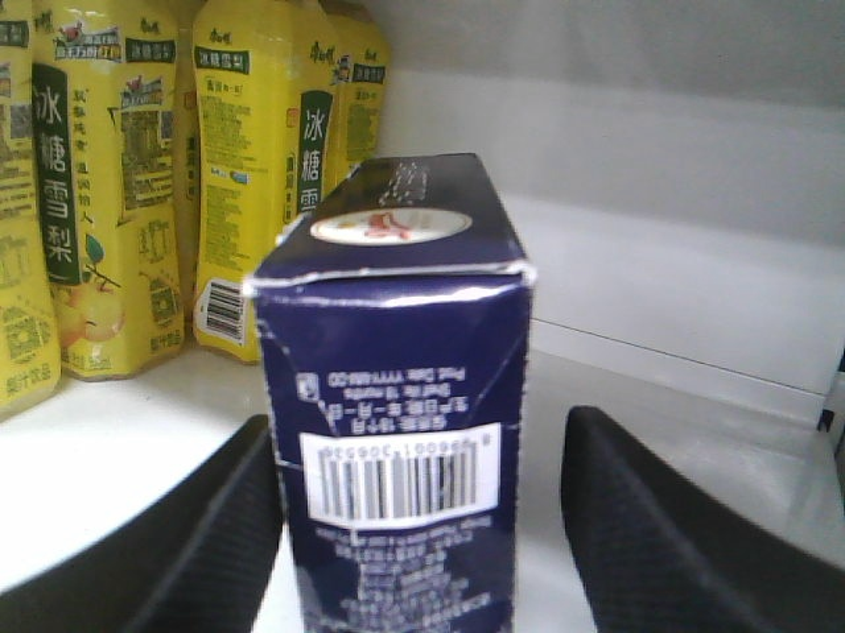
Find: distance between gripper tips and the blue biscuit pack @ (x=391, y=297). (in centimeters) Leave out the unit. 4.0
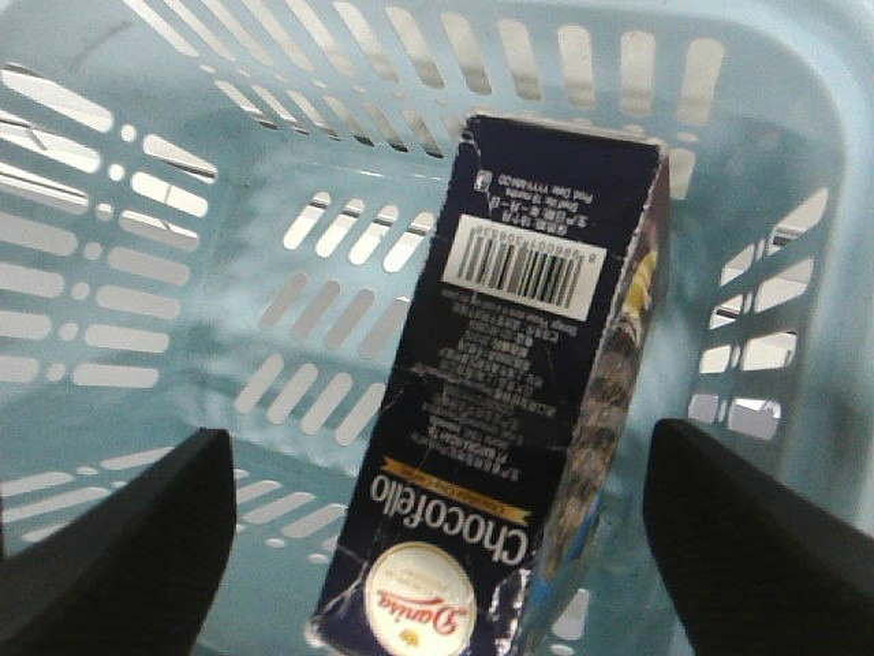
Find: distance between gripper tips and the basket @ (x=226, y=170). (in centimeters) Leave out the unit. 26.5
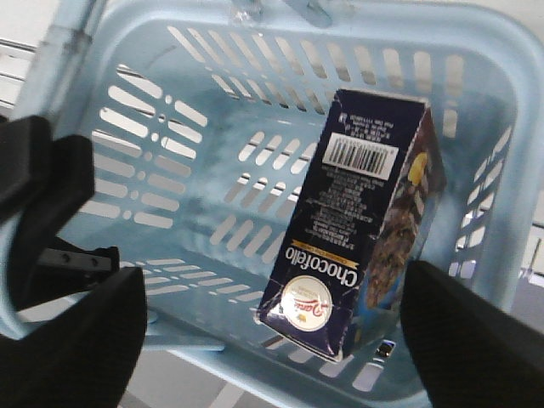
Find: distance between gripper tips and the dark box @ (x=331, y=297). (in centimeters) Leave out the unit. 6.7
